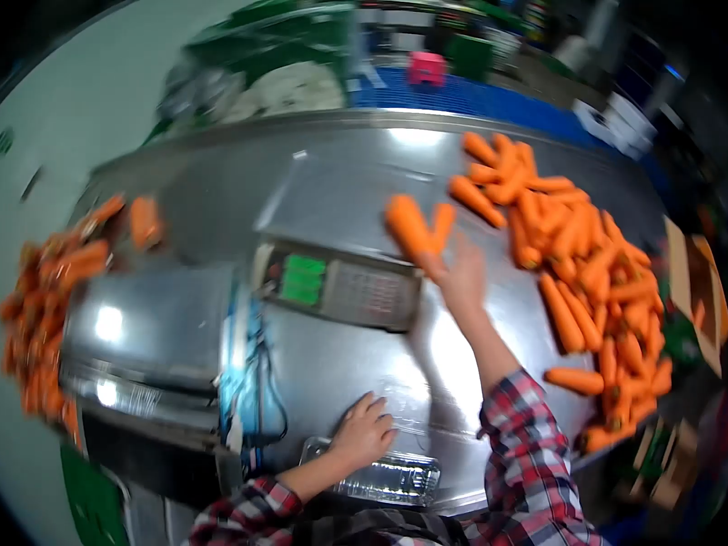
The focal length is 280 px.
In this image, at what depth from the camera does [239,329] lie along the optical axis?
1.367 feet

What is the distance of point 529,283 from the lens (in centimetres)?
60.7

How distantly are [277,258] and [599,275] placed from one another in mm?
748

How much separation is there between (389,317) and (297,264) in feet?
0.66

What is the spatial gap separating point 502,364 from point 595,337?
385 mm

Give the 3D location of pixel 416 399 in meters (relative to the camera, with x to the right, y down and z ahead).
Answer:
(0.095, 0.231, 0.470)

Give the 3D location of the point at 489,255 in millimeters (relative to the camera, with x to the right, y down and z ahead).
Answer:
(318, -45, 663)

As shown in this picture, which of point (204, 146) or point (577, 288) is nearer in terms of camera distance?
point (577, 288)

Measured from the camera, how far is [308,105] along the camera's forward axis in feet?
4.85

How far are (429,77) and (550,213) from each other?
83.40 inches

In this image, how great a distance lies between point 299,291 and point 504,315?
0.50 metres

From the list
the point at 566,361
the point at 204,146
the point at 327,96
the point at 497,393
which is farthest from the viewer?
the point at 327,96

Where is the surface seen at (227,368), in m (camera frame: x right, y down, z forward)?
(-0.196, 0.136, 0.352)

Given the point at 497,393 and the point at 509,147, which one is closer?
the point at 497,393

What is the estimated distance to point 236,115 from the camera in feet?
4.62

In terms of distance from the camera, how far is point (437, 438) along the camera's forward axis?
0.44 meters

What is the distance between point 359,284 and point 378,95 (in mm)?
2092

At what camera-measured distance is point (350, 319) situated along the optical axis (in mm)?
532

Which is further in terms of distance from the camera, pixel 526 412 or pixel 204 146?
pixel 204 146

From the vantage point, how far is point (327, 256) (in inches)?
20.37

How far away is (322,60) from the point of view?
1.55 metres

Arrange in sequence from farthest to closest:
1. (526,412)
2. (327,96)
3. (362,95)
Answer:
1. (362,95)
2. (327,96)
3. (526,412)

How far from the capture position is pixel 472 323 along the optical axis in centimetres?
36.5
